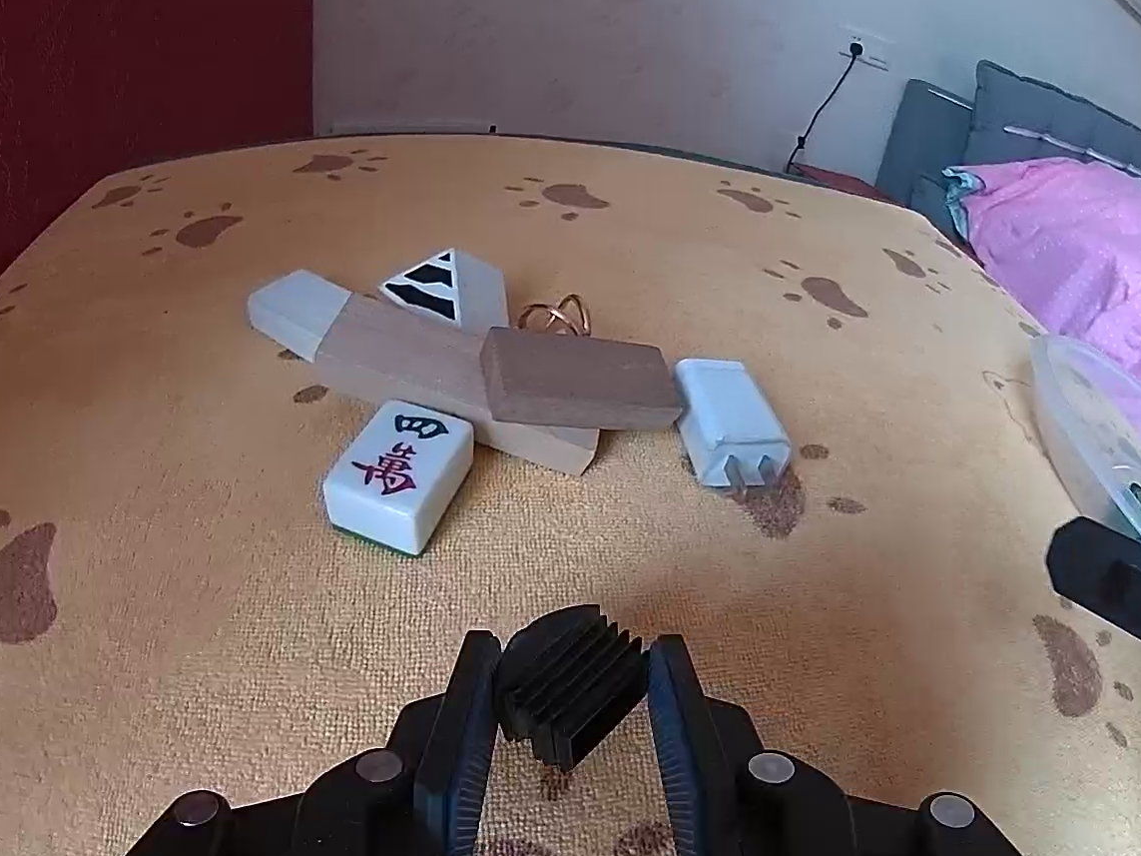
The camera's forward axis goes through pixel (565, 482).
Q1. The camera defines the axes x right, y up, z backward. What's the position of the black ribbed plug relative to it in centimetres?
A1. (0.0, -3.6, -11.0)

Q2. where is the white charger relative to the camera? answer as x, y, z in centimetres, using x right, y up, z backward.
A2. (5.0, 2.2, -18.8)

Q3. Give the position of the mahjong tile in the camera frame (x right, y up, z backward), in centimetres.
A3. (-4.4, 0.4, -15.7)

